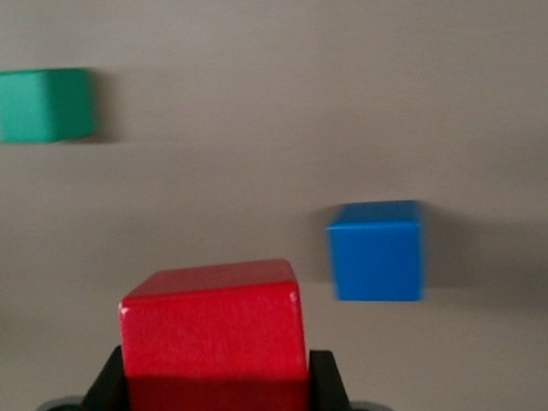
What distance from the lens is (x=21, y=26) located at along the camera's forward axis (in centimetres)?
37.2

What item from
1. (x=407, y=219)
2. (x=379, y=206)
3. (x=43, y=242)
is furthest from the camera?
(x=43, y=242)

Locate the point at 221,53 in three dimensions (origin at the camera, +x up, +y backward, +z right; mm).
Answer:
(102, -331, -35)

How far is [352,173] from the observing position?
32.6 centimetres

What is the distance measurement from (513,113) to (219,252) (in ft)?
0.708

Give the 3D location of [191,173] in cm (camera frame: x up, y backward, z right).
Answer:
(2.3, -36.1, -6.0)

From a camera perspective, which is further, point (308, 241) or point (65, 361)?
point (65, 361)

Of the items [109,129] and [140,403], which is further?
[109,129]

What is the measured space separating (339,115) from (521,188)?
0.117m

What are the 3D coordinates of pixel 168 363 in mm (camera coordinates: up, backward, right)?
(-43, -137, -29)

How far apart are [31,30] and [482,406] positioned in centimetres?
42.2

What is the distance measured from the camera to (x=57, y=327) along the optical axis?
44.0cm

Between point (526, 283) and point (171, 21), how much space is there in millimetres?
286

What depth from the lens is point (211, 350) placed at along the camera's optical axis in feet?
0.452

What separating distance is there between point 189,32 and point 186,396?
26.1cm

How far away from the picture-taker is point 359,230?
0.937 feet

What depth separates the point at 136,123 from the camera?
36.4cm

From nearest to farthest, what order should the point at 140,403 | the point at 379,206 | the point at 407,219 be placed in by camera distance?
1. the point at 140,403
2. the point at 407,219
3. the point at 379,206

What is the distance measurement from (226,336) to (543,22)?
0.819 feet

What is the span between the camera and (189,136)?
35.4 centimetres

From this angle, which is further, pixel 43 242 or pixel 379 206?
pixel 43 242

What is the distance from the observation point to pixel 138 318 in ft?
0.448

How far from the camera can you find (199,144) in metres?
0.353
